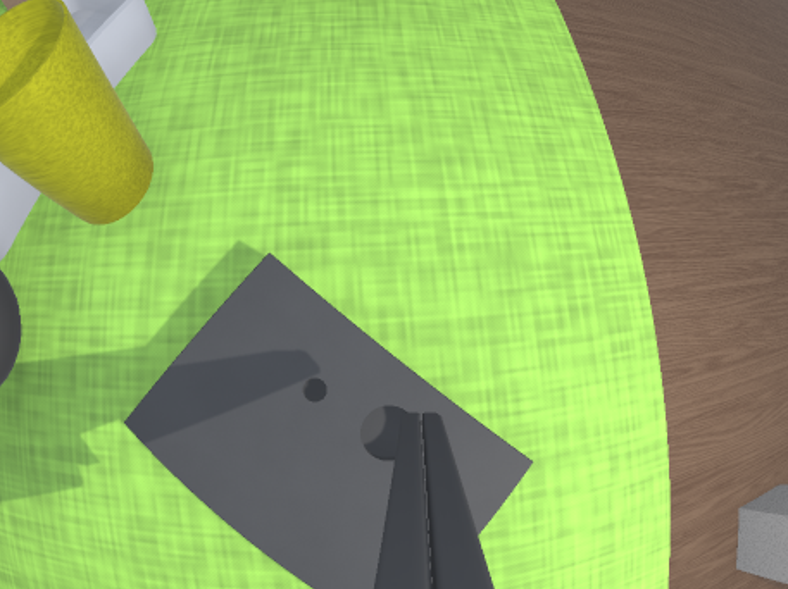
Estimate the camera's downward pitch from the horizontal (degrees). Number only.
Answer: 76
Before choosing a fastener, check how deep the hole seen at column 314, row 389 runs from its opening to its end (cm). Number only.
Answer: 0.6
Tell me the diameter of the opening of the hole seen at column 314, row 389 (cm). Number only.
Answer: 0.9
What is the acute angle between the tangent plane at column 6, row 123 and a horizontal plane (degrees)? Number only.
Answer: 90
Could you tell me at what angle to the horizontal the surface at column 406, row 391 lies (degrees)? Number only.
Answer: 0
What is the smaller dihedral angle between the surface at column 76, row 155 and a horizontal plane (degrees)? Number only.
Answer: 88
